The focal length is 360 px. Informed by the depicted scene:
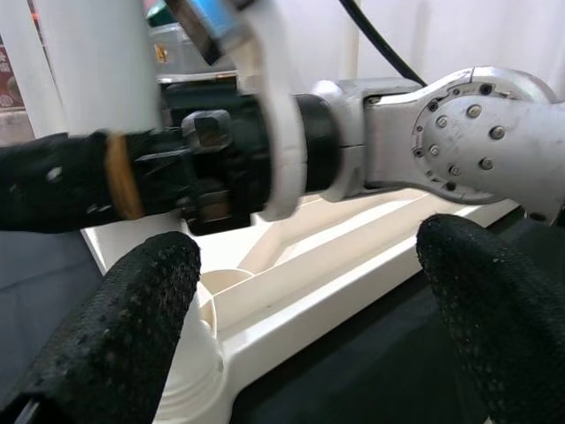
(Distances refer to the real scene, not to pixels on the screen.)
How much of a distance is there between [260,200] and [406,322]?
0.18 m

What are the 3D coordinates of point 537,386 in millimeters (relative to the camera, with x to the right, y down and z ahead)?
(44, 30, 61)

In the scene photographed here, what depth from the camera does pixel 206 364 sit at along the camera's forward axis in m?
0.20

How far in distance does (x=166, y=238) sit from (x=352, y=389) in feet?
0.60

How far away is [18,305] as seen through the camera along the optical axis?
0.30 m

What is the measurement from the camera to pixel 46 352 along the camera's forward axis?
0.190ft

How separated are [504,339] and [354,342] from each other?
0.651ft

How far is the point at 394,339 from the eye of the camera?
0.26 metres

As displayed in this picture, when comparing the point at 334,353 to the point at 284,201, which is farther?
the point at 334,353

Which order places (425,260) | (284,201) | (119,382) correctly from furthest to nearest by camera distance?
(284,201), (425,260), (119,382)

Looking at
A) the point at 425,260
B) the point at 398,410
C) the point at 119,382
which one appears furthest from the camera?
the point at 398,410

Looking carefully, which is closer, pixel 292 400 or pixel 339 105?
pixel 339 105

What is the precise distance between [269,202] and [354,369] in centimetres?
15.1

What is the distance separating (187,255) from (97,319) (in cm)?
3.3

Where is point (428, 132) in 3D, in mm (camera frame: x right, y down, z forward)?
(60, -33, 147)

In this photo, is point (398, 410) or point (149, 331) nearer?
point (149, 331)

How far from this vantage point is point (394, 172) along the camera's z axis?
6.23 inches

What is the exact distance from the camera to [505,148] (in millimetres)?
133

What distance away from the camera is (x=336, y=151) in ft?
0.50

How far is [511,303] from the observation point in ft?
0.22

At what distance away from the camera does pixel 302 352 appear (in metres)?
0.25

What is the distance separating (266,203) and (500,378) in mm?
94

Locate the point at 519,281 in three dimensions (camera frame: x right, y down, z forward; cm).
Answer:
(4.6, 1.4, 6.9)
